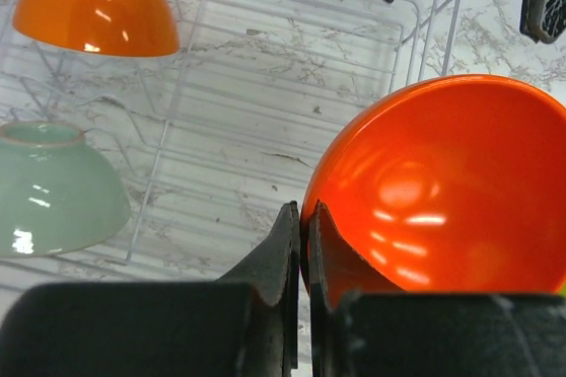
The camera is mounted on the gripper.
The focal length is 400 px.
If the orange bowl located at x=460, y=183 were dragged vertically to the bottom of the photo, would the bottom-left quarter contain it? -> no
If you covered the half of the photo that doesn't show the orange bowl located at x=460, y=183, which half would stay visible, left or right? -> right
